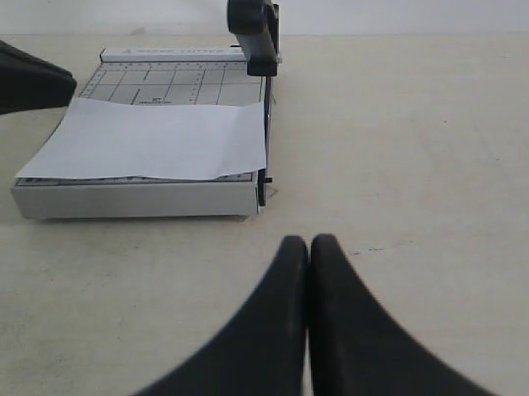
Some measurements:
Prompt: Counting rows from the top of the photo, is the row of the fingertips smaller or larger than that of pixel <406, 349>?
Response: smaller

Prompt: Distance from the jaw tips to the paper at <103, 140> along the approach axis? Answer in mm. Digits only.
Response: 278

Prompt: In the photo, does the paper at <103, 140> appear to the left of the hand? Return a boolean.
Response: true

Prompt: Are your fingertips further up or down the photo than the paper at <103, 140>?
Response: down

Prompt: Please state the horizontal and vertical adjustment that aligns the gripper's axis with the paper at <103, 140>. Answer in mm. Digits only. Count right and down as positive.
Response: (-167, 66)

